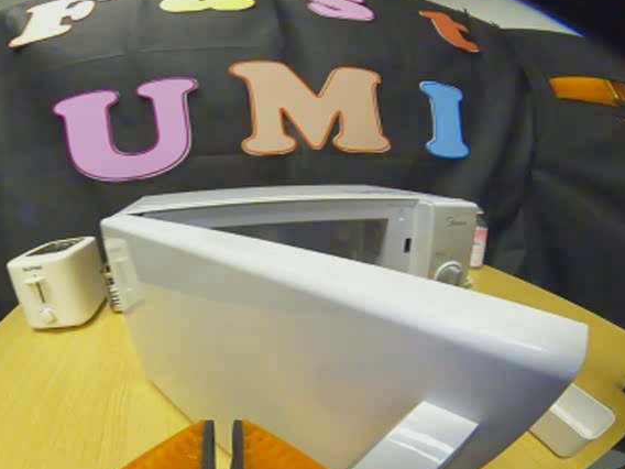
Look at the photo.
In this image, is pixel (13, 110) over 12 inches away from the camera? yep
Taking depth into account, what's the distance between pixel (13, 110) and pixel (69, 328) in inches? approximately 22.6 inches
What is the distance between the camera and pixel (263, 457) in inches? approximately 3.9 inches
